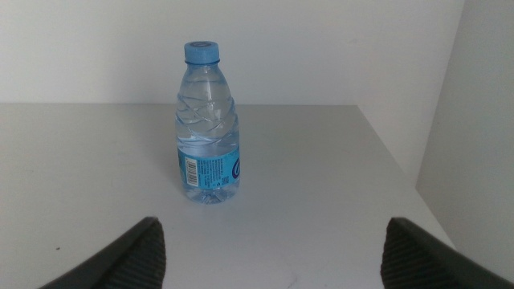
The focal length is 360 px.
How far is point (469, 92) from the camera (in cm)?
59.2
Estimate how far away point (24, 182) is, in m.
0.434
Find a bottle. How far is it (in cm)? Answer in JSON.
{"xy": [206, 116], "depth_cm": 35.2}
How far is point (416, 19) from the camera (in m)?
0.605
